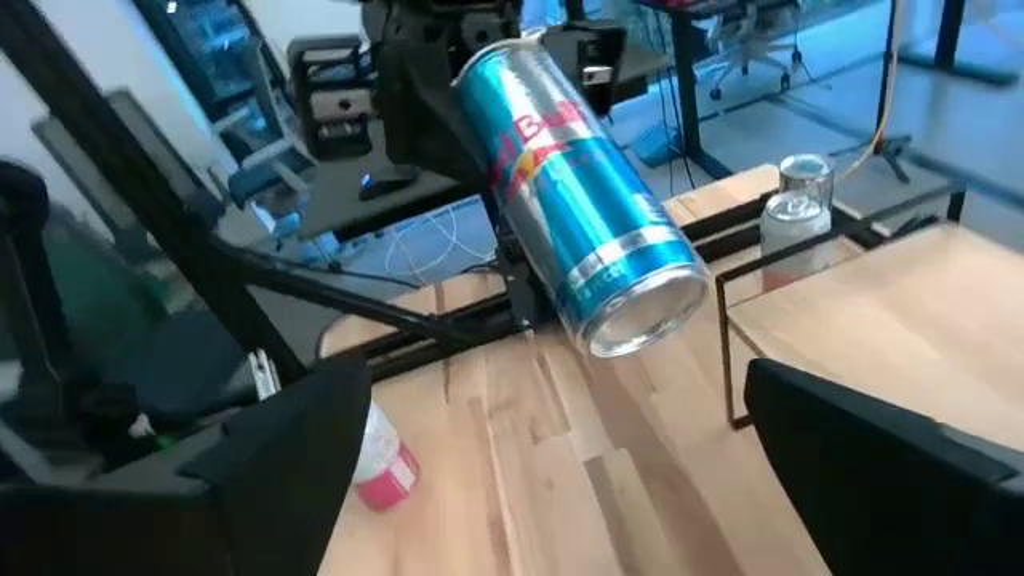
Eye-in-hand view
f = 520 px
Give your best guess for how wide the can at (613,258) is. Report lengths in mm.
49
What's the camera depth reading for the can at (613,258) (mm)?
166
